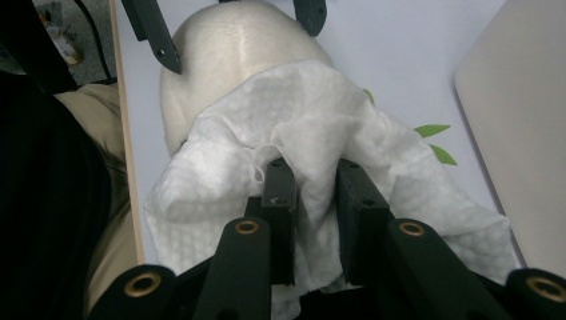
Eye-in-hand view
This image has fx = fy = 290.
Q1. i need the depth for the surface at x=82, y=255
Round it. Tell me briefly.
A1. 32 centimeters from the camera.

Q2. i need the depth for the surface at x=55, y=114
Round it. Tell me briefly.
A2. 34 centimeters from the camera.

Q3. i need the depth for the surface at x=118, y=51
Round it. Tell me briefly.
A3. 31 centimeters from the camera.

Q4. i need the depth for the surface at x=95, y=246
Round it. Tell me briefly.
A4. 33 centimeters from the camera.

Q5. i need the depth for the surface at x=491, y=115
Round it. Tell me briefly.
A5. 23 centimeters from the camera.

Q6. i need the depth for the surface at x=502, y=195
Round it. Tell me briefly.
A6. 23 centimeters from the camera.

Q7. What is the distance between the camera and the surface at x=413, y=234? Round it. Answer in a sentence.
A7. I'd say 7 centimeters.

